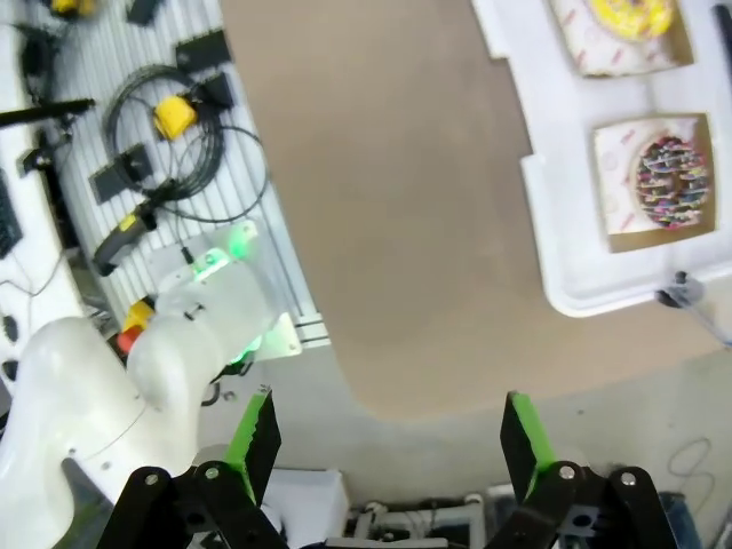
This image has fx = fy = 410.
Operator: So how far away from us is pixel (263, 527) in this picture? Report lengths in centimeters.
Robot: 7.6 centimeters.
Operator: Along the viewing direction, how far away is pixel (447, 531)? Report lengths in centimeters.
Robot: 175.0 centimeters.
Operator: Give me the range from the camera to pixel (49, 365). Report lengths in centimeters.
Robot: 29.5 centimeters.
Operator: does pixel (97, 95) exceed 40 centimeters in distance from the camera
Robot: Yes.
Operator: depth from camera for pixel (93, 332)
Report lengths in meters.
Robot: 0.353 meters.
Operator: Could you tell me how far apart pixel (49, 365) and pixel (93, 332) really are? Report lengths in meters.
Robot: 0.065 meters.
